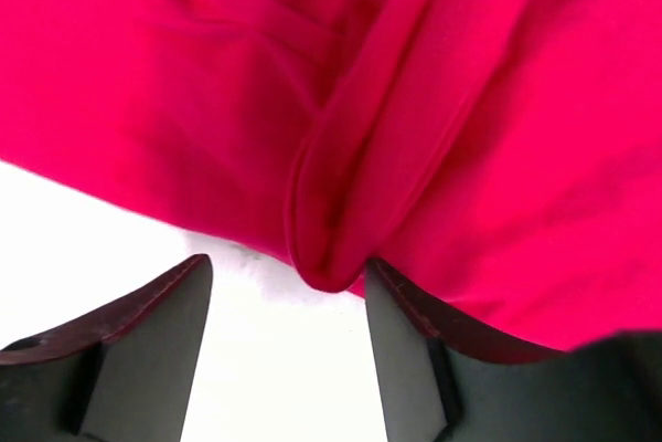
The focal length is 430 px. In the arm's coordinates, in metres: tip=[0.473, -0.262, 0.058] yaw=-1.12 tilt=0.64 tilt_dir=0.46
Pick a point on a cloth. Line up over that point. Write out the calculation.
Cloth: at (439, 109)
Going straight down, the gripper lands at: (289, 257)
Error right in the picture ≈ 0.050 m
Error up in the picture ≈ 0.053 m
Picture right, in the arm's axes = (cos(yaw), sin(yaw)) = (cos(-1.12), sin(-1.12)) = (0.436, -0.900)
Picture up, in the arm's axes = (-sin(yaw), cos(yaw)) = (0.900, 0.436)
Move = error right × picture right + error up × picture up = 0.050 × (0.436, -0.900) + 0.053 × (0.900, 0.436) = (0.070, -0.022) m
Target = tip + move = (0.473, -0.262) + (0.070, -0.022) = (0.543, -0.284) m
Distance to move = √(0.070² + (-0.022)²) = 0.073 m
Already lined up (within 0.02 m)? 0.073 ≥ 0.02, so no
